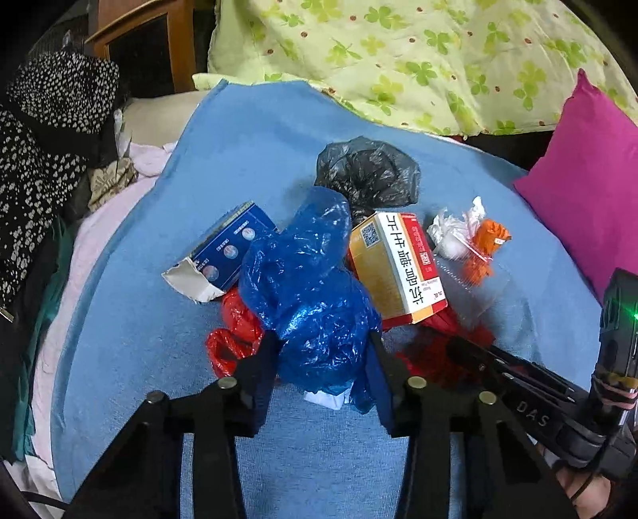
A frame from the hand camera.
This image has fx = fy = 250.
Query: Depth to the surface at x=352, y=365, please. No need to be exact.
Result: approx. 117 mm
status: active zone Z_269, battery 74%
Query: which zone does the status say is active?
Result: Z_269
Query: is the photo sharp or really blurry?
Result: mostly sharp
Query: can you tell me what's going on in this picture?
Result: a black gripper is held over a blue cloth with crumpled plastic bags and a couple of small boxes piled on it, with a pink pillow and patterned fabrics around the edges.
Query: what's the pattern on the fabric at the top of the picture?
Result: green leaves or flowers
